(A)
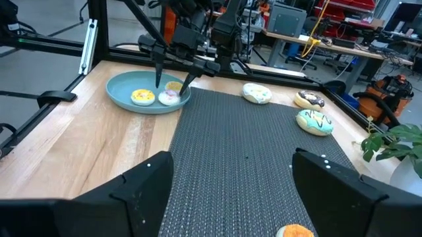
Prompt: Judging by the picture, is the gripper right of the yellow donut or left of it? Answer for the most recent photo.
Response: Right

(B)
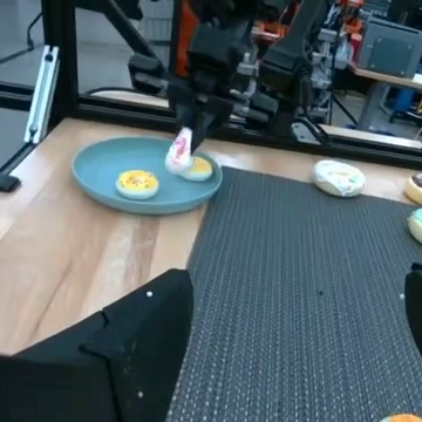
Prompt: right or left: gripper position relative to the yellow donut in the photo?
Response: Right

